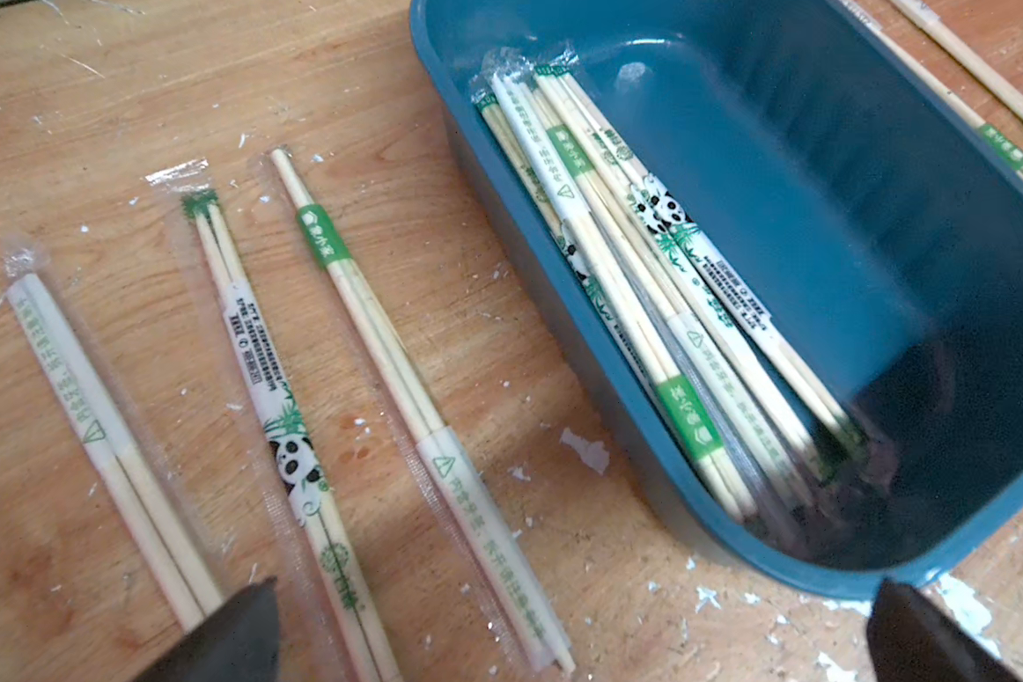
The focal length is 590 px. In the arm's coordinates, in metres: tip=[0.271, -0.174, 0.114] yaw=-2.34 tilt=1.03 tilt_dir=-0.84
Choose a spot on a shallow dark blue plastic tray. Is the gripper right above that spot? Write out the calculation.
Shallow dark blue plastic tray: pixel (931, 287)
Going straight down, the gripper lands at: (530, 636)
Error right in the image ≈ 0.158 m
Error up in the image ≈ 0.114 m
Image right, in the arm's axes = (cos(yaw), sin(yaw)) = (cos(-2.34), sin(-2.34)) = (-0.696, -0.718)
Image up, in the arm's axes = (-sin(yaw), cos(yaw)) = (0.718, -0.696)
Move = error right × image right + error up × image up = 0.158 × (-0.696, -0.718) + 0.114 × (0.718, -0.696) = (-0.028, -0.193) m
Target = tip + move = (0.271, -0.174) + (-0.028, -0.193) = (0.243, -0.367) m
Distance to move = √((-0.028)² + (-0.193)²) = 0.195 m
Lined up (within 0.02 m)? 0.195 ≥ 0.02, so no
